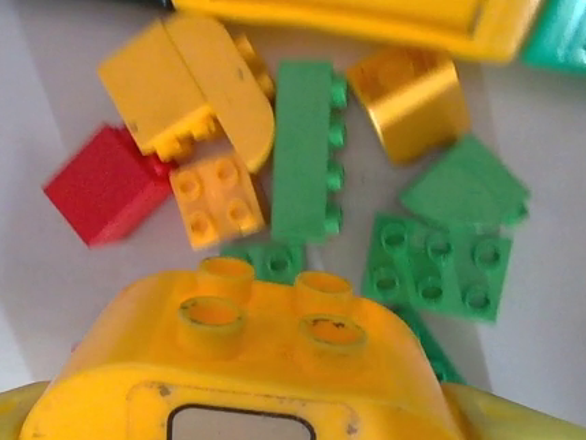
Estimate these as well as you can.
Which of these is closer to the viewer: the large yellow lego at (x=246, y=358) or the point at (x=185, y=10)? the large yellow lego at (x=246, y=358)
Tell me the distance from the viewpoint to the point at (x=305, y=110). Estimated at 18.9 centimeters.
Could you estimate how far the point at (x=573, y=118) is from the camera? Maybe 20.7 centimeters.
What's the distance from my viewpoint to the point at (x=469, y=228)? The depth is 19.1 centimeters.
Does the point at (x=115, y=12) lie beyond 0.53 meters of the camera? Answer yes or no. No
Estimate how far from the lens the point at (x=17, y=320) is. The point at (x=17, y=320) sits about 24.3 centimeters away.
